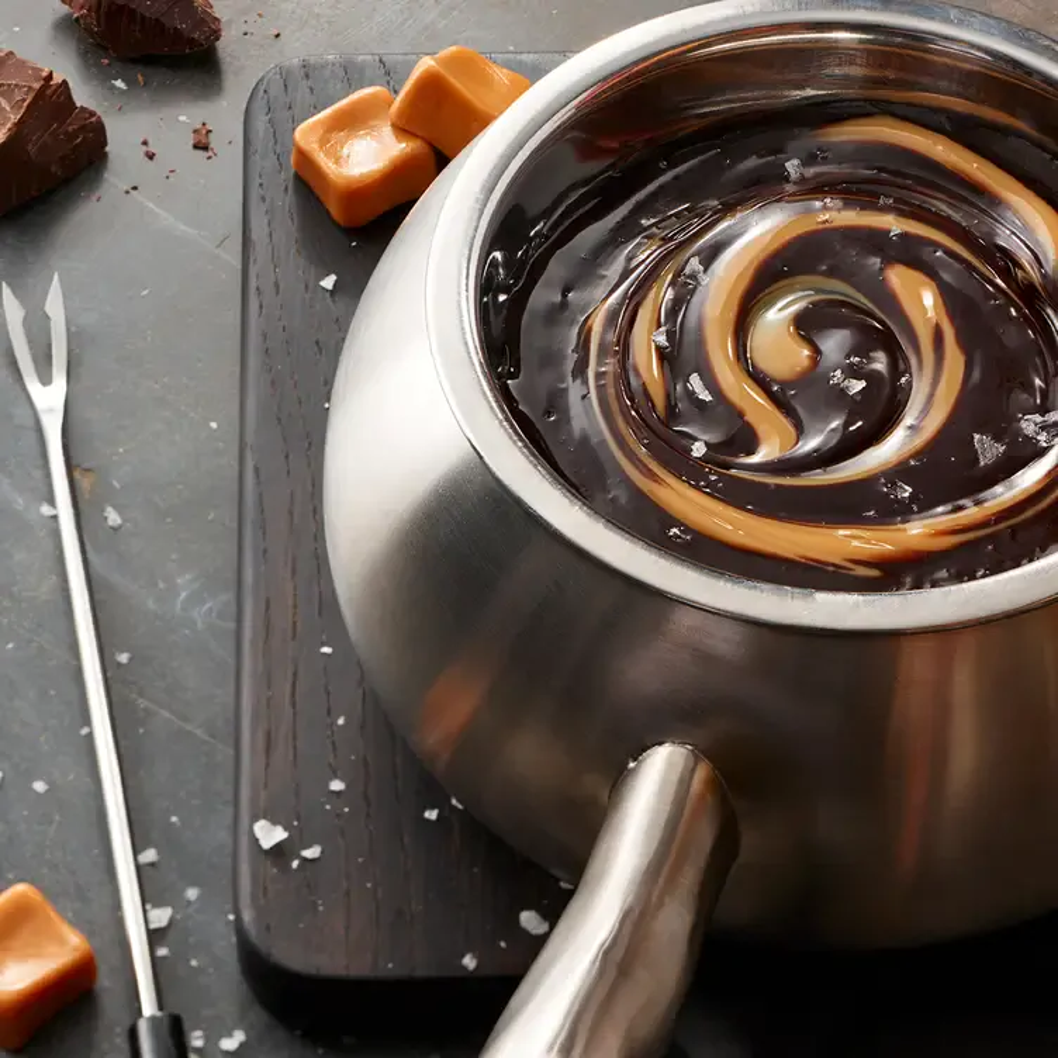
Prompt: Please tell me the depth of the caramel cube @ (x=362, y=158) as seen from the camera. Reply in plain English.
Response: The camera's distance to the caramel cube @ (x=362, y=158) comes out to 430 mm.

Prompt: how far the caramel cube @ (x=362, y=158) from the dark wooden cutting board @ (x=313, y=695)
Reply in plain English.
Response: Between the caramel cube @ (x=362, y=158) and the dark wooden cutting board @ (x=313, y=695), the distance is 108 mm.

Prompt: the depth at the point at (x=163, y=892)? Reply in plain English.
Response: The camera is separated from the point at (x=163, y=892) by 378 mm.

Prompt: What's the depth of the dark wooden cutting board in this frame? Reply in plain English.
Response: Along the camera's viewing axis, the dark wooden cutting board is 381 mm out.

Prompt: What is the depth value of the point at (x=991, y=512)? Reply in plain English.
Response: By my estimate, the point at (x=991, y=512) is 317 mm from the camera.

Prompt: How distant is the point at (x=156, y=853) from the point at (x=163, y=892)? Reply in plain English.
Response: The straight-line distance between the point at (x=163, y=892) and the point at (x=156, y=853) is 7 mm.

